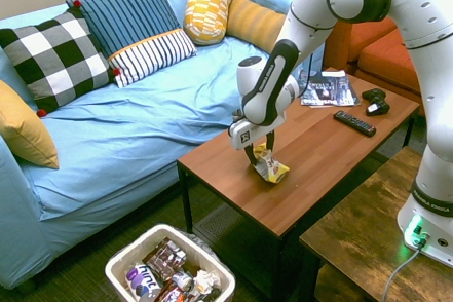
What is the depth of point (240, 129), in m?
1.16
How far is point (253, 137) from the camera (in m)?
1.21
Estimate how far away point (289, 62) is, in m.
0.92
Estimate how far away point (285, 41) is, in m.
0.91
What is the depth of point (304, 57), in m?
0.93
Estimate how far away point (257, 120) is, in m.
1.03
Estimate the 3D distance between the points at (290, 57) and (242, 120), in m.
0.32
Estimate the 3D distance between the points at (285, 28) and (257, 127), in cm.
37.0
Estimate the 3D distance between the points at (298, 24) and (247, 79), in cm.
25.2
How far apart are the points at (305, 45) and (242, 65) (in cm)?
23.4
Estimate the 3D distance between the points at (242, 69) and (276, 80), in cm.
16.3
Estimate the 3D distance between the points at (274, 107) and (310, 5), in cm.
26.3
